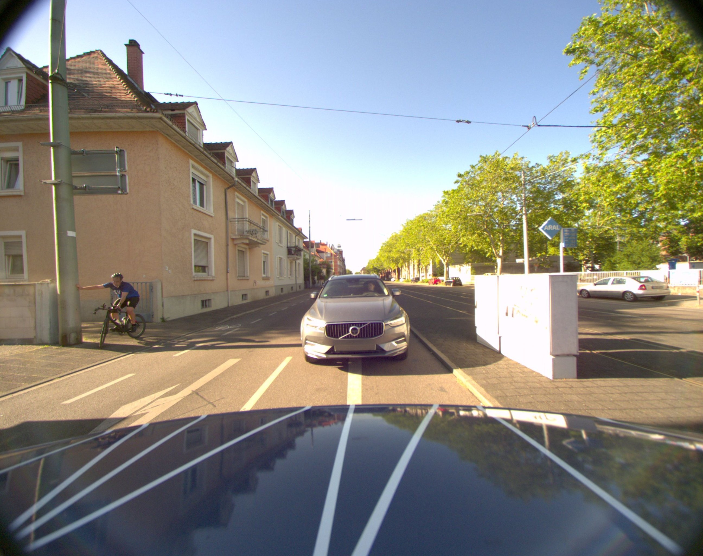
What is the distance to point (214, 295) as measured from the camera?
12643 mm

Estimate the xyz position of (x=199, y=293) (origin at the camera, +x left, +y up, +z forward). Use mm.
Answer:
(7166, -573, 11519)

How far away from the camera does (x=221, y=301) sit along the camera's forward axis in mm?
13309

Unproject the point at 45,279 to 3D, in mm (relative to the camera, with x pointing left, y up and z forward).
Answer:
(11552, 36, 9283)

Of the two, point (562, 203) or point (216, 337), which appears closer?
point (216, 337)

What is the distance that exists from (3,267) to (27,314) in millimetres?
6981

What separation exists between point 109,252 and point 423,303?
560 inches

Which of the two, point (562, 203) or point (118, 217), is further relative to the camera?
point (562, 203)

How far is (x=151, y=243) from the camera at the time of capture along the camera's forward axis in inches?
362

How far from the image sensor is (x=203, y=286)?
11859 millimetres

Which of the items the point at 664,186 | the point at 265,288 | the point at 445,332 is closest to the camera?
the point at 445,332

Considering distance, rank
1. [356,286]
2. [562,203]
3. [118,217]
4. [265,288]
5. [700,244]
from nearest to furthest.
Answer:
[356,286] < [118,217] < [265,288] < [562,203] < [700,244]

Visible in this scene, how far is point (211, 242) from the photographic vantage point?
495 inches

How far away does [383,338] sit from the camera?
376cm

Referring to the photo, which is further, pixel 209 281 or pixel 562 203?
pixel 562 203

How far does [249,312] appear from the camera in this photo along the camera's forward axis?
1245 centimetres

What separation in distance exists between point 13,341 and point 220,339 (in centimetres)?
433

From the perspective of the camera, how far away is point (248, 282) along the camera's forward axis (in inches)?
660

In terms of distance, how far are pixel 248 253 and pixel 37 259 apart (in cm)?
906

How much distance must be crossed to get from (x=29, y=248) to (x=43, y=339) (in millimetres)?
6489

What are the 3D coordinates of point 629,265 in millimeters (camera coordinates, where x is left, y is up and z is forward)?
(-24805, 1320, 22104)

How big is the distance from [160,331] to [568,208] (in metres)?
33.6

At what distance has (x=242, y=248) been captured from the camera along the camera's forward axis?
52.6ft
